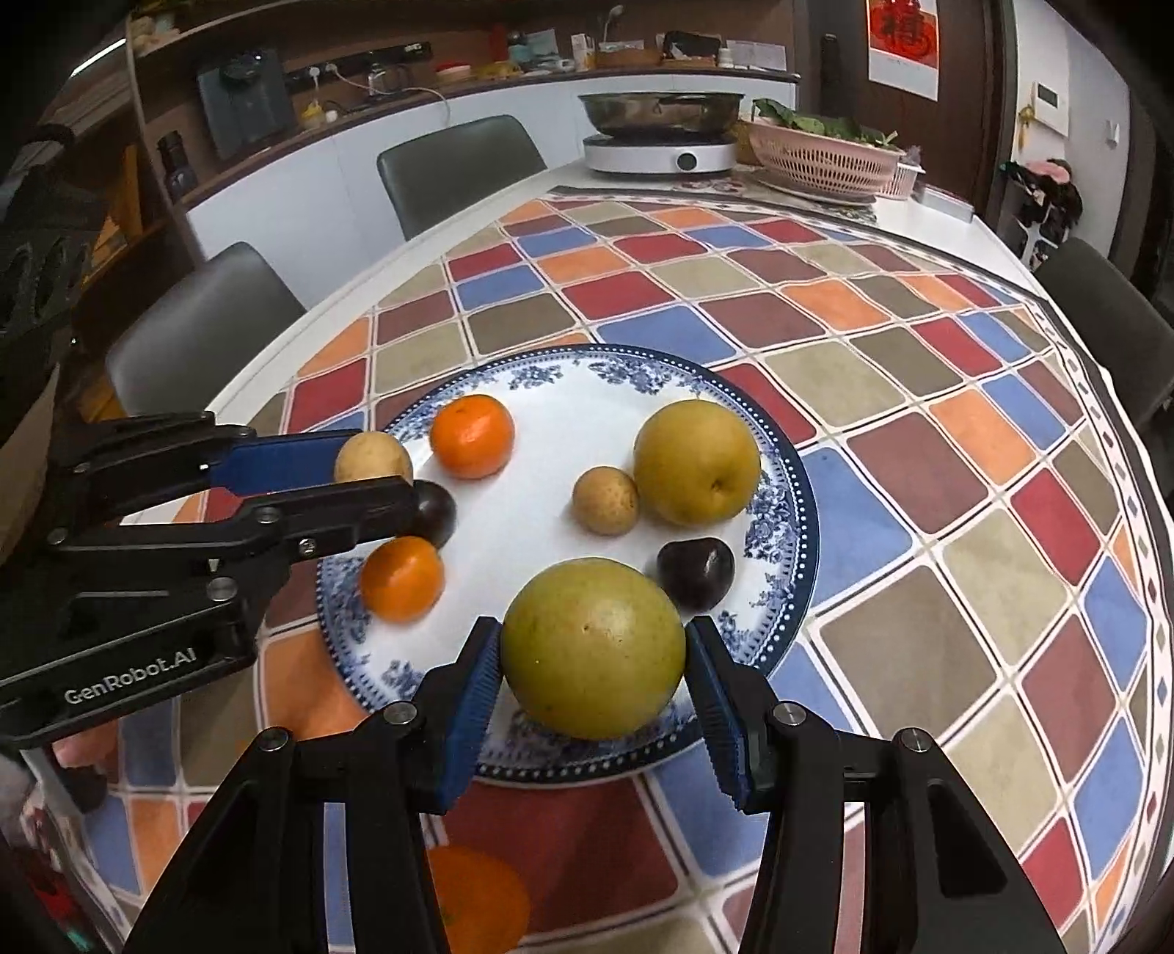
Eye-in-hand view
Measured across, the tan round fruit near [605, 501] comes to 2.6 cm.
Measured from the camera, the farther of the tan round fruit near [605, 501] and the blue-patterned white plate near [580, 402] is the blue-patterned white plate.
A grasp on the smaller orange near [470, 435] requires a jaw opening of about 3.8 cm.
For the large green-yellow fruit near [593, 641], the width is 4.7 cm.
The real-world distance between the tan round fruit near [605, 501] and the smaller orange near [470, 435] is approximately 6.7 cm.
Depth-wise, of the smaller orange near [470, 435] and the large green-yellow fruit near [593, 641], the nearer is the large green-yellow fruit.
